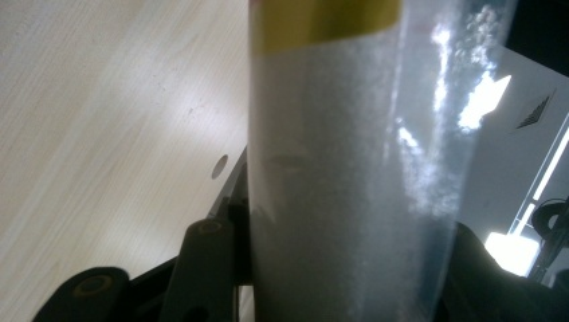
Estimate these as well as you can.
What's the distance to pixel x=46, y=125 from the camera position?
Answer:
The camera is 18.2 cm from pixel x=46, y=125.
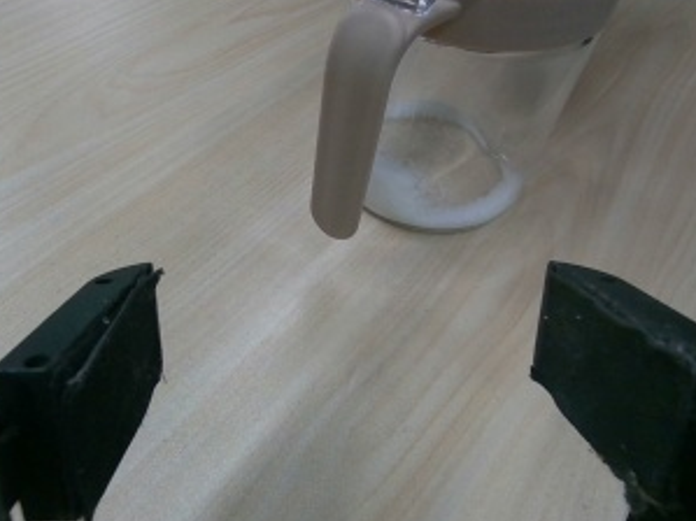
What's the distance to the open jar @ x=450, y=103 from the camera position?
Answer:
The camera is 15.6 cm from the open jar @ x=450, y=103.
